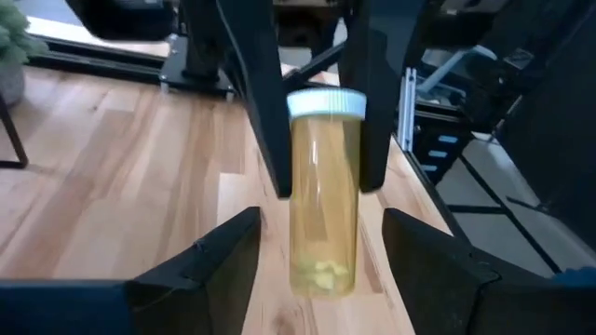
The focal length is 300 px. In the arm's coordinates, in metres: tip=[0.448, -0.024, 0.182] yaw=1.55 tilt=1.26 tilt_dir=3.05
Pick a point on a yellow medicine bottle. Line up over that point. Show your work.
Yellow medicine bottle: at (325, 196)
Going straight down, the gripper lands at: (327, 222)
Gap right in the image: about -0.006 m
Gap up in the image: about -0.005 m, ignoring height (the point only appears above the landing spot because of the viewpoint)
Image right, in the arm's axes = (cos(yaw), sin(yaw)) = (cos(1.55), sin(1.55)) = (0.021, 1.000)
Image up, in the arm's axes = (-sin(yaw), cos(yaw)) = (-1.000, 0.021)
Move = gap right * image right + gap up * image up = -0.006 * (0.021, 1.000) + (-0.005) * (-1.000, 0.021) = (0.005, -0.006) m
Goal = tip + move = (0.448, -0.024) + (0.005, -0.006) = (0.453, -0.030) m
Distance to move = sqrt(0.005^2 + (-0.006)^2) = 0.008 m
Already lined up (within 0.02 m)? 0.008 < 0.02, so yes
